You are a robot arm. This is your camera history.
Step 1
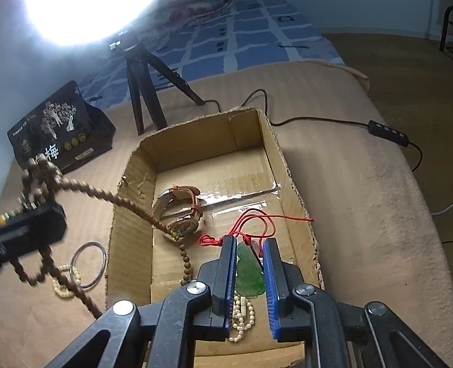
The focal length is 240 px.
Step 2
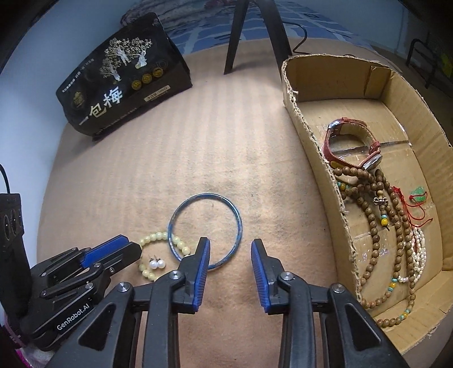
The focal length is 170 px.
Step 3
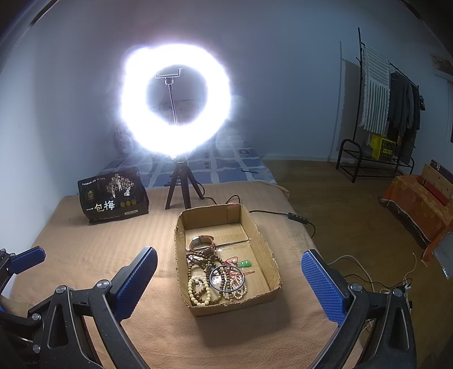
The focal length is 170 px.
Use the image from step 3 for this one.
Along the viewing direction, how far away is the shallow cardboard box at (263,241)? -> roughly 355mm
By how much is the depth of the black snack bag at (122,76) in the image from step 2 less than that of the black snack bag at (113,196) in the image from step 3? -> 279mm
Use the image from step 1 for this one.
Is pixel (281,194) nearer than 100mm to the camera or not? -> no
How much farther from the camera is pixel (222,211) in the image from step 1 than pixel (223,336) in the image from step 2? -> 148mm
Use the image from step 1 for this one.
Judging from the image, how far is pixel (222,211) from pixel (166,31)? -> roughly 988mm
